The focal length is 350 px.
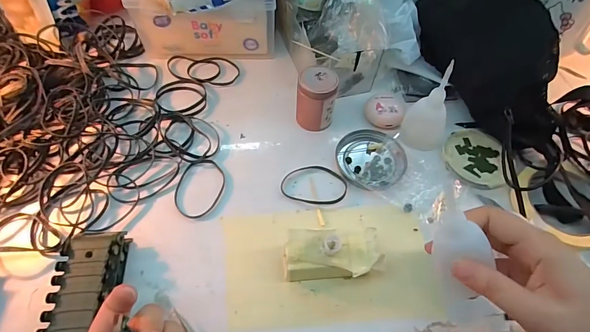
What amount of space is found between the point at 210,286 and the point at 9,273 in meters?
0.176

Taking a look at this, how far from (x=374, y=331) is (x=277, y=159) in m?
0.199

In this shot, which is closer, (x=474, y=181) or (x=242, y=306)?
(x=242, y=306)

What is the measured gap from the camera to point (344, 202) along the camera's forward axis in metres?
0.366

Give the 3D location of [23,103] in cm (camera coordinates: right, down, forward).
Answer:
(-29.5, -6.8, 39.9)

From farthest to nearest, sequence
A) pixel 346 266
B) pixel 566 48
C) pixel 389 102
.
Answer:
pixel 566 48 > pixel 389 102 > pixel 346 266

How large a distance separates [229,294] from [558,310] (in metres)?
0.246

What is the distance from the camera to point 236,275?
0.327 meters

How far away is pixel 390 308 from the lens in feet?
1.014

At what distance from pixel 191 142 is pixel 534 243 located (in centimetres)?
33.9

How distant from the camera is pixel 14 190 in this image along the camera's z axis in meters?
0.354

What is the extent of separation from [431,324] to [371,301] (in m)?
0.056

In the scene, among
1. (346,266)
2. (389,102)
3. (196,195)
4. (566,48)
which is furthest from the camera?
(566,48)

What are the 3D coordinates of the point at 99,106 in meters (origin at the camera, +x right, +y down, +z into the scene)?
(-0.225, -0.069, 0.418)

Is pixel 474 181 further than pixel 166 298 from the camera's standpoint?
Yes

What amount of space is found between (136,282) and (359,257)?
197 mm

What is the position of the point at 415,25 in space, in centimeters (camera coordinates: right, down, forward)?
(15.9, -18.5, 45.5)

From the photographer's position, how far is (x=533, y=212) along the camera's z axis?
0.350 metres

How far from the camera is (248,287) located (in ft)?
1.050

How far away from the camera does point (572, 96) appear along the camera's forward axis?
1.405 feet

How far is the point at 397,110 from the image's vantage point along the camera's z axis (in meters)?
0.416

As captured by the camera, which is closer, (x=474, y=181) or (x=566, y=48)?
(x=474, y=181)

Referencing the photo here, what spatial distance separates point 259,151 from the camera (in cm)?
40.5
